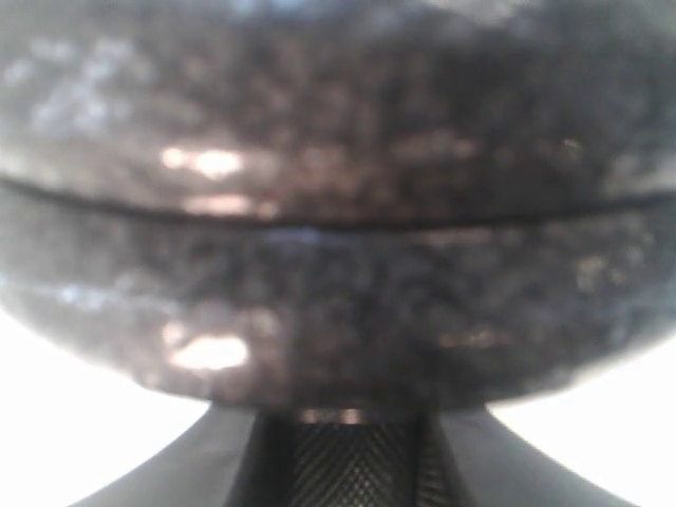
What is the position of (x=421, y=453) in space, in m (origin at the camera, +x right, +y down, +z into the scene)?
(0.013, 0.034, 0.080)

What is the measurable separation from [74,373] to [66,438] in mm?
24

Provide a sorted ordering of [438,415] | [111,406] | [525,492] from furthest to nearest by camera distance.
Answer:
[111,406] > [438,415] > [525,492]

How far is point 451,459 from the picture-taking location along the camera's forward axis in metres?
0.069

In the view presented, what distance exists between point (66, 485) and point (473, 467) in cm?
17.5

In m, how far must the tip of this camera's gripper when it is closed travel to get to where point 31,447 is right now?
0.137

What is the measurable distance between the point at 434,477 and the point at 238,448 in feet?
0.089

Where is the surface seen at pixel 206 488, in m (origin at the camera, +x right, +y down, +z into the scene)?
(-0.015, 0.031, 0.062)

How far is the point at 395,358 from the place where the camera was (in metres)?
0.075

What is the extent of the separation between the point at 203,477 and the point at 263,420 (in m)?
0.017

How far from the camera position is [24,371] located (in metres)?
0.186

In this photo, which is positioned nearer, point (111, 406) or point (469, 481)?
point (469, 481)

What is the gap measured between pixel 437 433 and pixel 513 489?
1.6cm

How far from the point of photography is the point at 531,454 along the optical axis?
70 mm

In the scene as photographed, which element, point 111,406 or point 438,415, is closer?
point 438,415

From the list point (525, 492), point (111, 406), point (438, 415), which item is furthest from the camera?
point (111, 406)

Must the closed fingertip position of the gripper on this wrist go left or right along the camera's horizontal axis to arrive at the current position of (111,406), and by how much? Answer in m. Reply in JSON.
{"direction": "left", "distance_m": 0.080}

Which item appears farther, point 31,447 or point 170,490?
point 31,447

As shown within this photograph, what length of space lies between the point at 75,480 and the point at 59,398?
29 millimetres

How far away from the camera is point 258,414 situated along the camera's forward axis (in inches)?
3.21

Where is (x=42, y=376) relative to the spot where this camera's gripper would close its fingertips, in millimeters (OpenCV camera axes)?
(-105, 20, 65)

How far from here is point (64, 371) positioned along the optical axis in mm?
184

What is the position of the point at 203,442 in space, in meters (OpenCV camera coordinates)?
(-0.019, 0.030, 0.074)

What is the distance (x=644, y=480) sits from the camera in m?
0.164

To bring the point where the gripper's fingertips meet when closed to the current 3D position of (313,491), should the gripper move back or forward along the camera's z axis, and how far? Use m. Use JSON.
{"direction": "back", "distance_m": 0.040}

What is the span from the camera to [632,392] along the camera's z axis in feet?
0.538

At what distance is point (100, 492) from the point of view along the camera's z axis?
62mm
